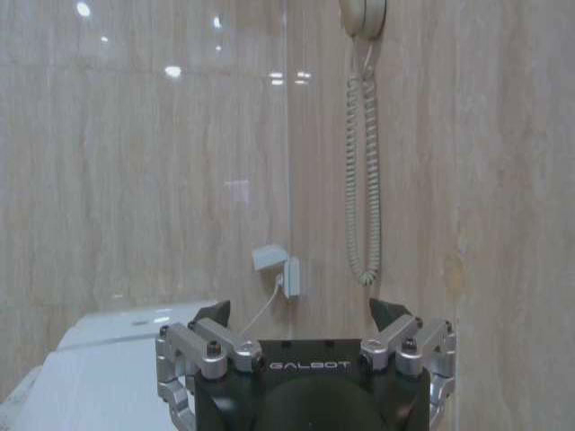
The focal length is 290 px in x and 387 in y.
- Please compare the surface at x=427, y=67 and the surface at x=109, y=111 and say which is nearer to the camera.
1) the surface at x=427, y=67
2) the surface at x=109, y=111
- 1
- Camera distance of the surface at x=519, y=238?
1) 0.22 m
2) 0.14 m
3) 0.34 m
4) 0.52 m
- 1
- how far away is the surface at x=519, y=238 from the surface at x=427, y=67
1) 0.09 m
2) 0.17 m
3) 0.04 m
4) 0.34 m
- 2
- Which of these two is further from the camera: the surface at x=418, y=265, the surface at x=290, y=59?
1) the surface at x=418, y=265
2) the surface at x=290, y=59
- 2
